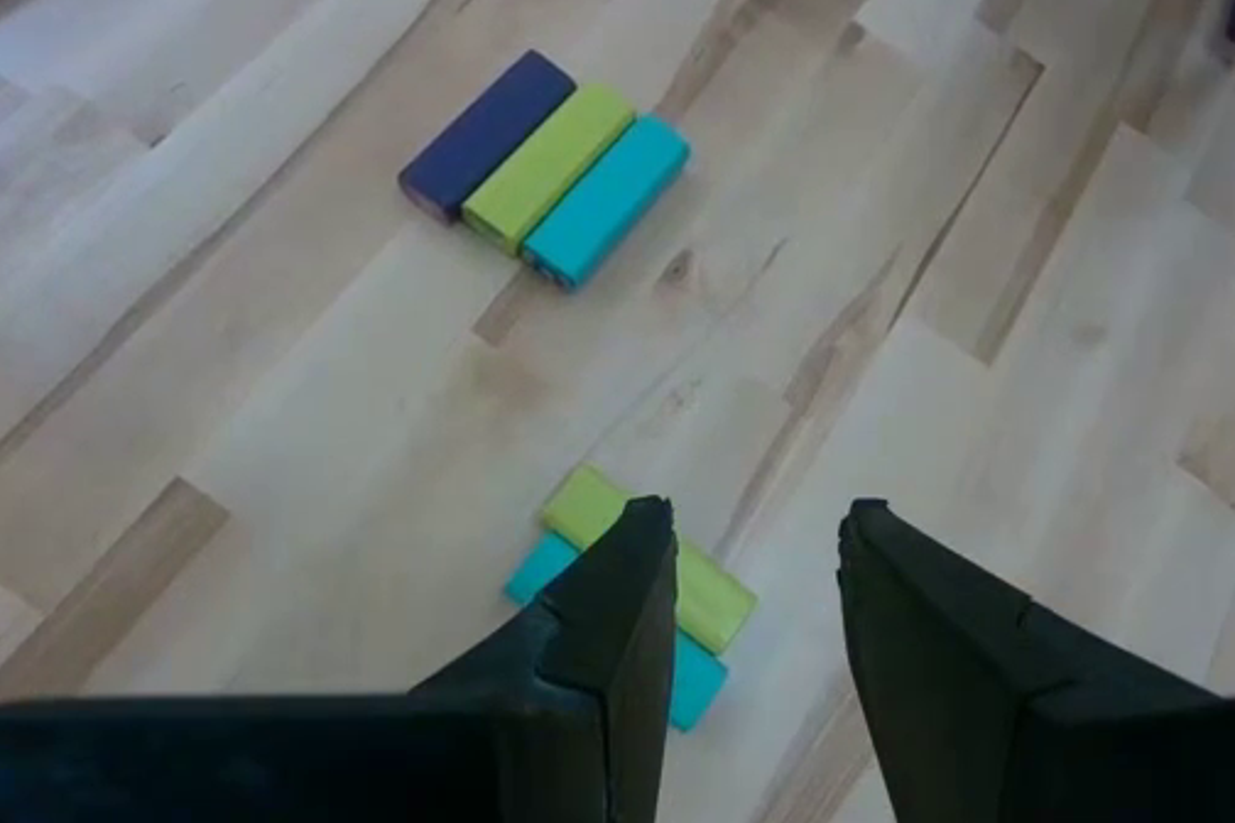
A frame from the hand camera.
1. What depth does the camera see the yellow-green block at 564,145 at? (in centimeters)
30.1 centimeters.
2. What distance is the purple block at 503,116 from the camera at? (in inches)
11.8 inches.
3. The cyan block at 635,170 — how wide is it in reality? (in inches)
1.0 inches.
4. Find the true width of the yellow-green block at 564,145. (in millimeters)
23 millimeters.
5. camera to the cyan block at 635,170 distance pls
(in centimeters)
30.3 centimeters.
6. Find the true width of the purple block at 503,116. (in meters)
0.025 meters.
